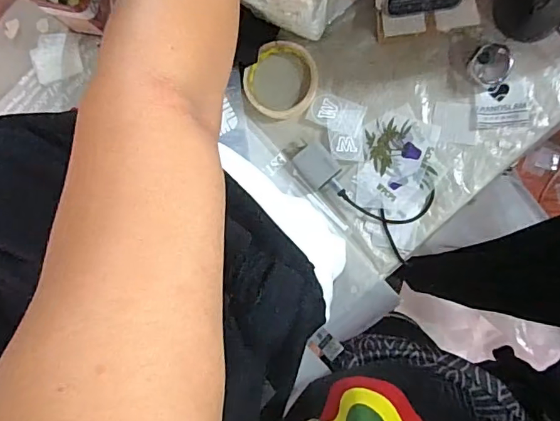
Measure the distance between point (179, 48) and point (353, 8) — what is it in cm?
39.6

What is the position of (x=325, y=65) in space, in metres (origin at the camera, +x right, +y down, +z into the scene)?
(0.058, -0.184, 0.606)

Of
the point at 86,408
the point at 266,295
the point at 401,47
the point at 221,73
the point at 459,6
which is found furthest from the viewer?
the point at 401,47

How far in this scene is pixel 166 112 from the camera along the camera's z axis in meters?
0.25

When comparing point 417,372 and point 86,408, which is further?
point 417,372

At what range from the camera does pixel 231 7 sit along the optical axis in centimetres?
33.7

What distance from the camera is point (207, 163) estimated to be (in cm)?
26.2

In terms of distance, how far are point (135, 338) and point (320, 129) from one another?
18.60 inches

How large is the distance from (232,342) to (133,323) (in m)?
0.15

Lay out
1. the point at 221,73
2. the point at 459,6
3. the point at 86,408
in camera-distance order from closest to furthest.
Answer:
the point at 86,408, the point at 221,73, the point at 459,6

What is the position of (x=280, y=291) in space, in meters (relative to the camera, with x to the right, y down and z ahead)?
(0.001, 0.063, 0.374)

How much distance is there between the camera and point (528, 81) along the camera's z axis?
1.863ft

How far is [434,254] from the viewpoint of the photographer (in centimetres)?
87.0

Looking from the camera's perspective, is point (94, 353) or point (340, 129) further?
point (340, 129)

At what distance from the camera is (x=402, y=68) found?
594mm

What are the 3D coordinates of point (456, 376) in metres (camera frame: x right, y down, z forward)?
(0.176, 0.165, 0.476)

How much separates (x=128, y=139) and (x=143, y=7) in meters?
0.09

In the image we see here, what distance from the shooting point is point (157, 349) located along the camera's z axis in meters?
0.18

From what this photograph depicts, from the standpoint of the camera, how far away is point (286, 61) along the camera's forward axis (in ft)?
2.00

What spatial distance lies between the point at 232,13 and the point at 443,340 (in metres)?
1.20

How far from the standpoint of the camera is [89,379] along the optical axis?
6.45 inches

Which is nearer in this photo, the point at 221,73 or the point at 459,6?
the point at 221,73

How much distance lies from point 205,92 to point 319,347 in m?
0.34
